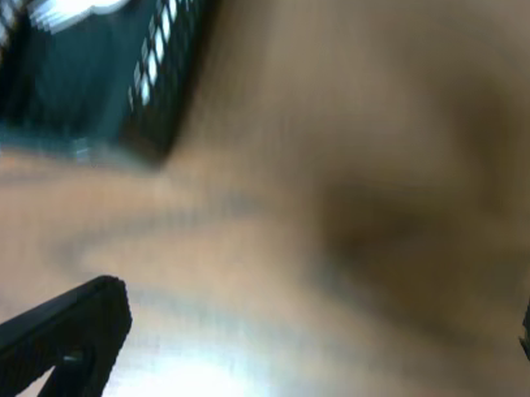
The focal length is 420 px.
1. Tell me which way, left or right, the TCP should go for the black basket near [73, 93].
It's left for the black basket near [73, 93].
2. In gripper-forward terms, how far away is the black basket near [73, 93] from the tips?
Something like 167 millimetres.
